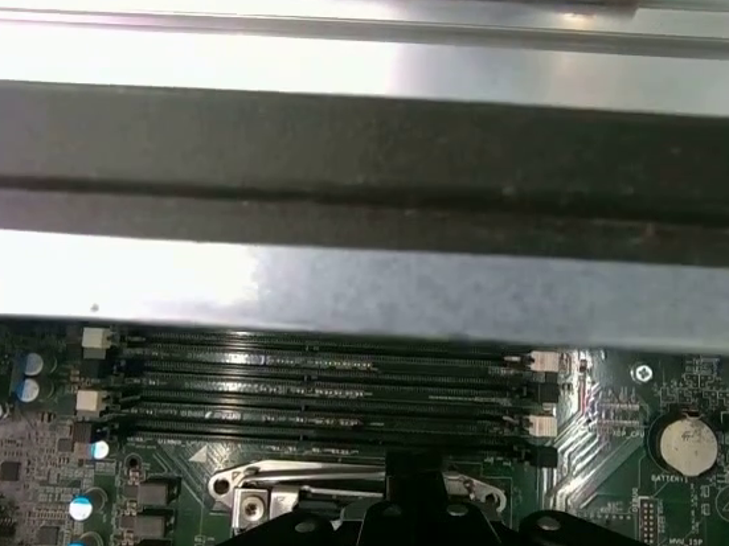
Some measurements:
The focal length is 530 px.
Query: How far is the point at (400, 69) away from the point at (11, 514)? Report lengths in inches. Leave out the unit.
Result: 8.8
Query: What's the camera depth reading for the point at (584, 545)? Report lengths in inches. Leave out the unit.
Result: 4.0
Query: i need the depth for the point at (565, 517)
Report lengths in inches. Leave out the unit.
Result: 4.3
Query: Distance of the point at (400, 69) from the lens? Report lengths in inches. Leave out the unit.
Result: 8.9
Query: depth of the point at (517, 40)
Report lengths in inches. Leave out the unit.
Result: 8.9
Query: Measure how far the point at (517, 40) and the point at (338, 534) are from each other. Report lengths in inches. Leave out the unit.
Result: 8.2
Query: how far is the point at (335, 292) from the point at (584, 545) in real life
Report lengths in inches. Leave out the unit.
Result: 3.6
